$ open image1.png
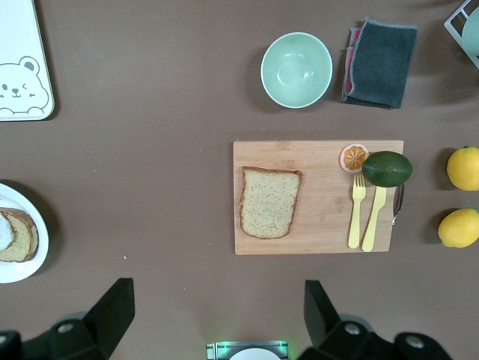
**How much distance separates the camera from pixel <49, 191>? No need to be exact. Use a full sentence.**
From where the picture was taken, pixel <49, 191> is about 0.58 m away.

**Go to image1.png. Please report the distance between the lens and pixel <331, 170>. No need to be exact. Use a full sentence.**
From the lens, pixel <331, 170> is about 0.57 m away.

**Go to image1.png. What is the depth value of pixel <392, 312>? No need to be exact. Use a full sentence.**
The z-distance from the camera to pixel <392, 312> is 0.67 m.

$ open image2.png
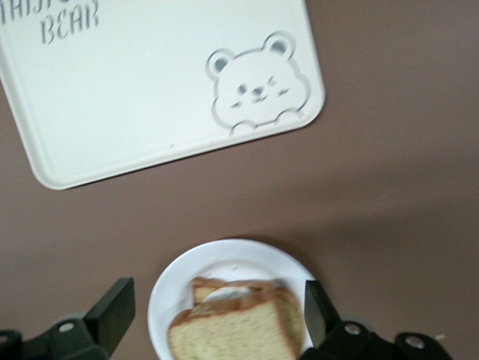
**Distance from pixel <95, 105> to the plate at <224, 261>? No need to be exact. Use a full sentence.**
The real-world distance between the plate at <224, 261> and pixel <95, 105> is approximately 0.26 m.

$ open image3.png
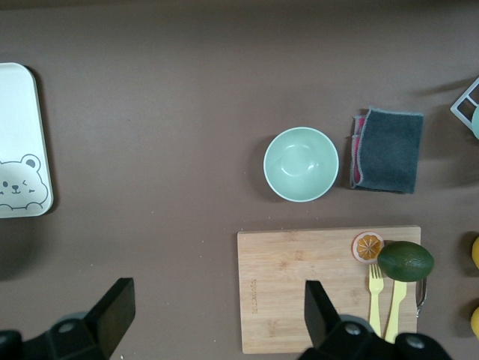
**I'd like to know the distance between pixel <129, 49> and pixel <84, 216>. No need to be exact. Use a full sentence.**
Taking depth into account, pixel <129, 49> and pixel <84, 216> are 0.31 m apart.

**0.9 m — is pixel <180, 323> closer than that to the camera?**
Yes

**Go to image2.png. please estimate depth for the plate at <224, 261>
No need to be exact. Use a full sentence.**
The plate at <224, 261> lies at roughly 0.36 m from the camera.

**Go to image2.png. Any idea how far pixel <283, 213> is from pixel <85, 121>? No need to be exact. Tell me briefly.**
Straight-line distance, pixel <283, 213> to pixel <85, 121>: 0.28 m.

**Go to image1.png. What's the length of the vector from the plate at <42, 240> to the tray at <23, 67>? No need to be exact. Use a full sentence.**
The actual distance between the plate at <42, 240> and the tray at <23, 67> is close to 0.33 m.

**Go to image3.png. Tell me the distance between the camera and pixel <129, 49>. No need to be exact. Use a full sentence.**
Seen from the camera, pixel <129, 49> lies at a depth of 0.49 m.

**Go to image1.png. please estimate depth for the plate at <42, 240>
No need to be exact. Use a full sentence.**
The distance between the lens and the plate at <42, 240> is 0.58 m.

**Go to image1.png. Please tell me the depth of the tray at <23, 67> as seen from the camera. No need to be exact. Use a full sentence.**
The depth of the tray at <23, 67> is 0.52 m.

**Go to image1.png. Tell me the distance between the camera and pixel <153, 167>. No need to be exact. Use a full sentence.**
The image puts pixel <153, 167> at a depth of 0.57 m.

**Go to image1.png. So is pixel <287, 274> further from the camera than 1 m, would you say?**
No

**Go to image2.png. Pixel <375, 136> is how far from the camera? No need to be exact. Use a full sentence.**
By my estimate, pixel <375, 136> is 0.34 m from the camera.

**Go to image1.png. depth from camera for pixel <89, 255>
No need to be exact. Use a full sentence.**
The camera is separated from pixel <89, 255> by 0.62 m.

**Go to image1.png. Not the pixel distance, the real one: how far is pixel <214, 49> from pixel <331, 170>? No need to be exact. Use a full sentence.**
The distance from pixel <214, 49> to pixel <331, 170> is 0.31 m.

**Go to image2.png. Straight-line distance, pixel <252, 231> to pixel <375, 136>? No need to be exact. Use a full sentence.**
The estimated distance from pixel <375, 136> to pixel <252, 231> is 0.19 m.

